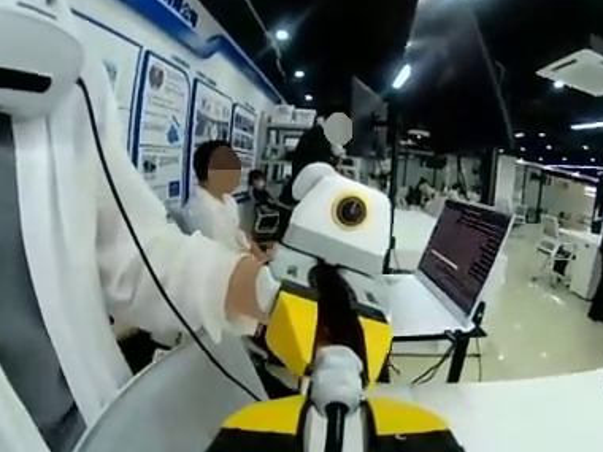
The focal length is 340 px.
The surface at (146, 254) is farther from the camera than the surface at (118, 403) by 0.1 m.
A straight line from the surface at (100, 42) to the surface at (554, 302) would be 4.6 m long.
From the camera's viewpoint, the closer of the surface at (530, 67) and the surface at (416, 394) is the surface at (416, 394).
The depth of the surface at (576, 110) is 3.5 m.
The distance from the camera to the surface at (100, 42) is 1.3 m.
